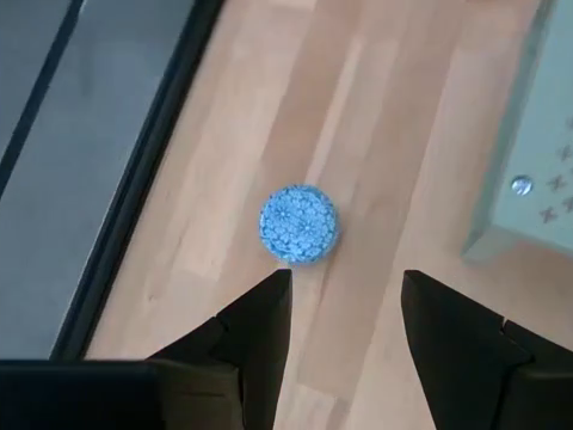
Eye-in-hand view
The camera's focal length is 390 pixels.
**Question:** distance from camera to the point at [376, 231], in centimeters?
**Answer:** I'd say 32.1cm.

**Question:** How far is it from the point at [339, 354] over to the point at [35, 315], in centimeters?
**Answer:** 139.9cm

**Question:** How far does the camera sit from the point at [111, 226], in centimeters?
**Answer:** The camera is 36.3cm from the point at [111, 226].

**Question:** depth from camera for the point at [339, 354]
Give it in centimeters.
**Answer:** It's about 30.5cm away.

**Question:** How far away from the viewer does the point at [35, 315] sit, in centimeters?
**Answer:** Estimated at 135.5cm.

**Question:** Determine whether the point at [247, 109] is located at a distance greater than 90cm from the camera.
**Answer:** no

